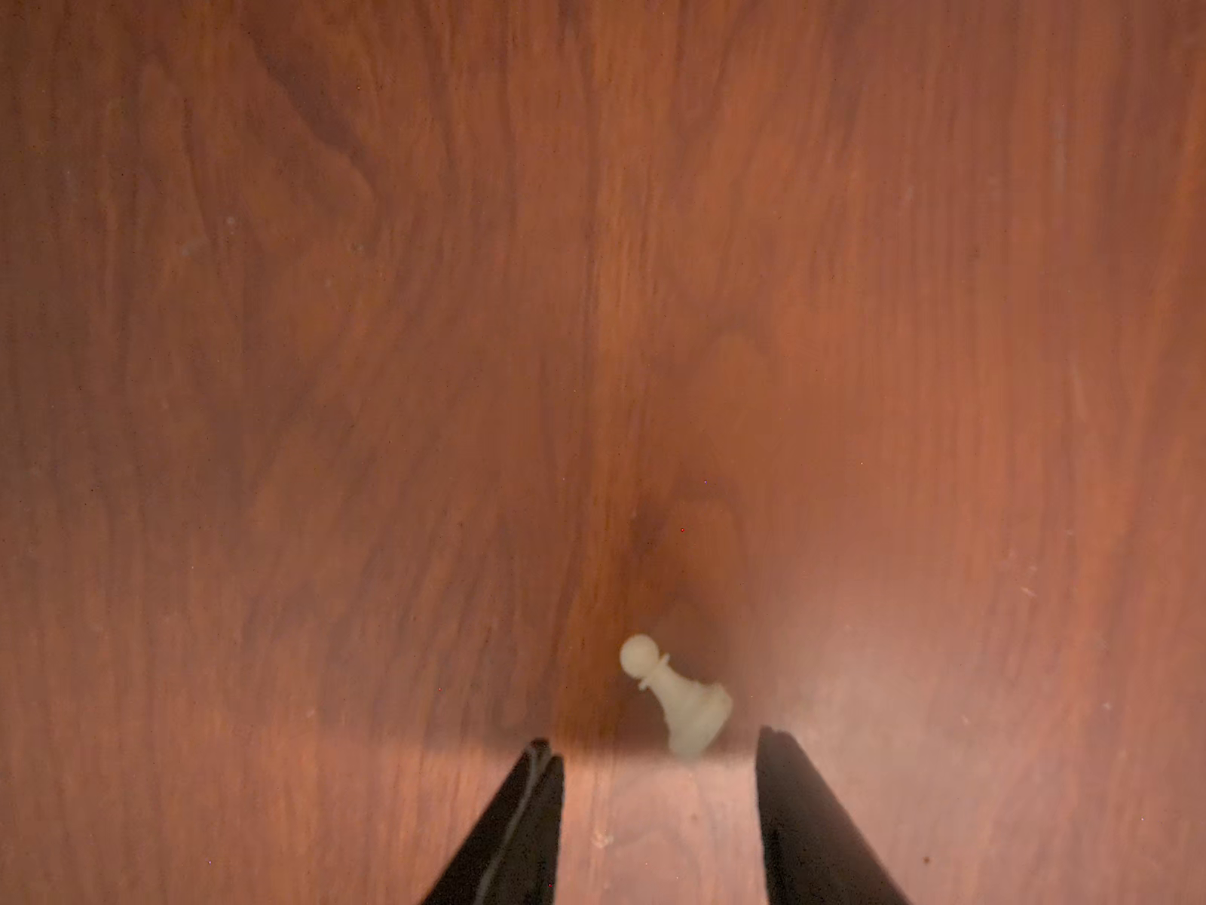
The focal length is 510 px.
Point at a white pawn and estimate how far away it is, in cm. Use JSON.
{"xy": [698, 705], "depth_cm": 11.8}
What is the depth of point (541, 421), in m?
0.113
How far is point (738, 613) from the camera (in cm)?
11.6
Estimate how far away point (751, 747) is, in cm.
11.9
